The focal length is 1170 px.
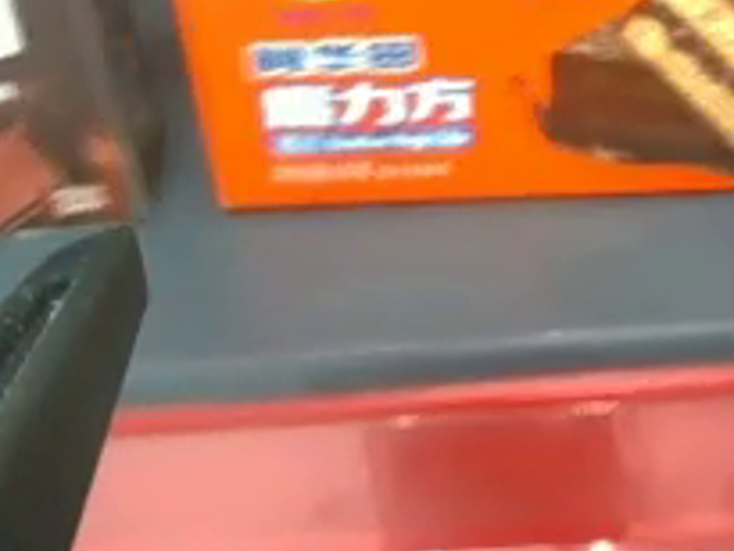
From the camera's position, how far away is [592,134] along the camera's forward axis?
0.912 ft

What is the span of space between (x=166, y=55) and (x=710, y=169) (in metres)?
0.17

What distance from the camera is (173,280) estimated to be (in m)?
0.28

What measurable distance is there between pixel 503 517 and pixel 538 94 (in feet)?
0.32

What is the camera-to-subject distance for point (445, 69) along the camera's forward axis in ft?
0.89

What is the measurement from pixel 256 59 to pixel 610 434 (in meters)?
0.12

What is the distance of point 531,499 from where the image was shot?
243 millimetres

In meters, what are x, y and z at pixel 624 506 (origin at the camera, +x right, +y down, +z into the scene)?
(0.055, 0.049, 0.241)

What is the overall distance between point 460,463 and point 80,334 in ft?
0.48

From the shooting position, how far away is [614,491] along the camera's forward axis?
0.790ft

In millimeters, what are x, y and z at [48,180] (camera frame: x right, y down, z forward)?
(-75, -23, 297)

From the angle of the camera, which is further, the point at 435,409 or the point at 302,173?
the point at 302,173

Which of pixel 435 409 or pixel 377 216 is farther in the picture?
pixel 377 216

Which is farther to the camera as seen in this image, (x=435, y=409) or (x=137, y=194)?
(x=137, y=194)

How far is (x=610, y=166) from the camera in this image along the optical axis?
28.3 centimetres

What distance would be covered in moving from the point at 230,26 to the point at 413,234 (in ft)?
0.21

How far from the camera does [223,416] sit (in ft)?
0.81

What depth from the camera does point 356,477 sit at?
9.63 inches

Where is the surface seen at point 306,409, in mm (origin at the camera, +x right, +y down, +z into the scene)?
(-11, 28, 243)

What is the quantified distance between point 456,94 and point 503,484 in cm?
9.2

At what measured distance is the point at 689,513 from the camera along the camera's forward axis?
240mm
